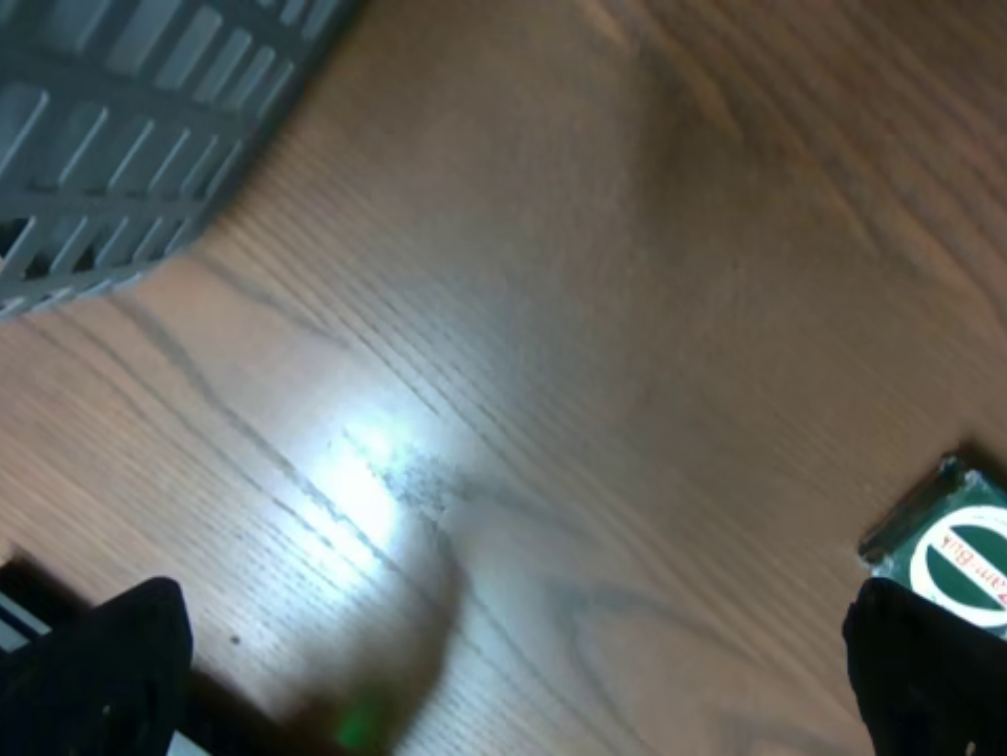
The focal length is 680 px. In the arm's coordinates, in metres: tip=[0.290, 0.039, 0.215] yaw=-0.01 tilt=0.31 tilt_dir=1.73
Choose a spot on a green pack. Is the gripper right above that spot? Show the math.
Green pack: at (963, 547)
Where the gripper would land: (534, 379)
Error right in the picture ≈ 0.188 m
Error up in the picture ≈ -0.065 m
Picture right, in the arm's axes = (cos(yaw), sin(yaw)) = (cos(-0.01), sin(-0.01)) = (1.000, -0.010)
Picture up, in the arm's axes = (-sin(yaw), cos(yaw)) = (0.010, 1.000)
Move = error right × picture right + error up × picture up = 0.188 × (1.000, -0.010) + (-0.065) × (0.010, 1.000) = (0.187, -0.067) m
Goal = tip + move = (0.290, 0.039) + (0.187, -0.067) = (0.477, -0.028) m
Length of the move = √(0.187² + (-0.067)²) = 0.199 m
Lined up (within 0.02 m)? 0.199 ≥ 0.02, so no
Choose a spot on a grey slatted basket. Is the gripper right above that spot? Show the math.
Grey slatted basket: at (55, 124)
Where the gripper would land: (534, 379)
Error right in the picture ≈ -0.117 m
Error up in the picture ≈ 0.083 m
Picture right, in the arm's axes = (cos(yaw), sin(yaw)) = (cos(-0.01), sin(-0.01)) = (1.000, -0.010)
Picture up, in the arm's axes = (-sin(yaw), cos(yaw)) = (0.010, 1.000)
Move = error right × picture right + error up × picture up = -0.117 × (1.000, -0.010) + 0.083 × (0.010, 1.000) = (-0.116, 0.084) m
Goal = tip + move = (0.290, 0.039) + (-0.116, 0.084) = (0.174, 0.123) m
Length of the move = √((-0.116)² + 0.084²) = 0.143 m
Lined up (within 0.02 m)? 0.143 ≥ 0.02, so no
